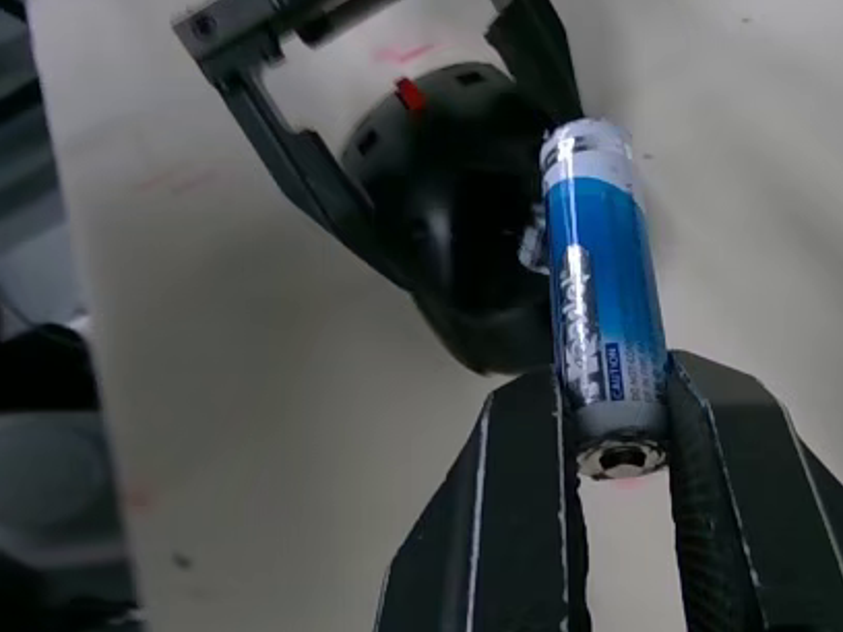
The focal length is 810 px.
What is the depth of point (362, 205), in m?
0.211
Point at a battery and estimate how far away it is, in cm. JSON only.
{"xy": [612, 360], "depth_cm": 9.1}
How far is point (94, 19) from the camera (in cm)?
33.0
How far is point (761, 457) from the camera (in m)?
0.071
